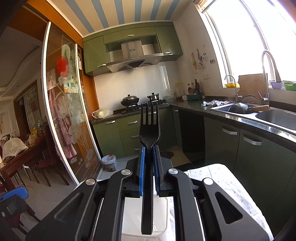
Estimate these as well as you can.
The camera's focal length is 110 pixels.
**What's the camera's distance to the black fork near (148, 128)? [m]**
about 0.140 m

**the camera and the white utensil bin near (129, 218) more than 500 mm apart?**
no

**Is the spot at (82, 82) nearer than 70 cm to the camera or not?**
no

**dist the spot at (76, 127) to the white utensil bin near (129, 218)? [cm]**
about 135.4 cm

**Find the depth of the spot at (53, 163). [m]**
about 1.202 m

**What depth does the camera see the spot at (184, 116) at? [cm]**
about 126.2 cm

